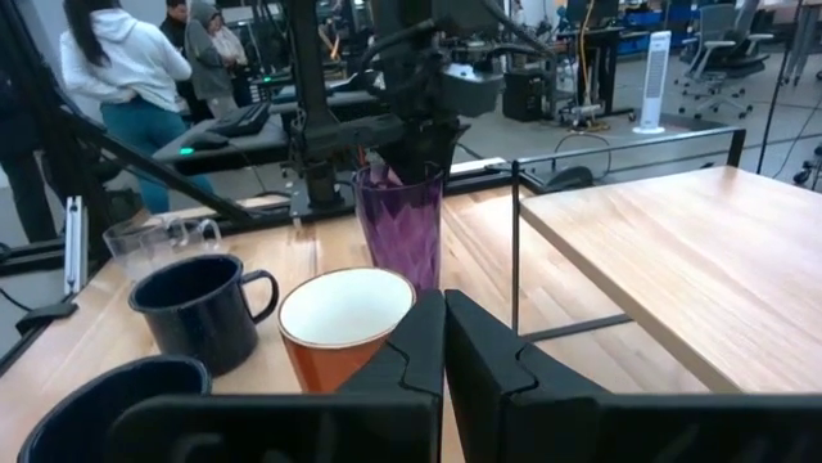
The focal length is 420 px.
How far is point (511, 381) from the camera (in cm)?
6.2
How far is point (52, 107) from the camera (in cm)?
59.1
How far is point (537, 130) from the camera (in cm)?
410.8
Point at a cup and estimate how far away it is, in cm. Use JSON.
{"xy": [186, 306], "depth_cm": 35.9}
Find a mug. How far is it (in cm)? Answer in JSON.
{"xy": [67, 437], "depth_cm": 25.3}
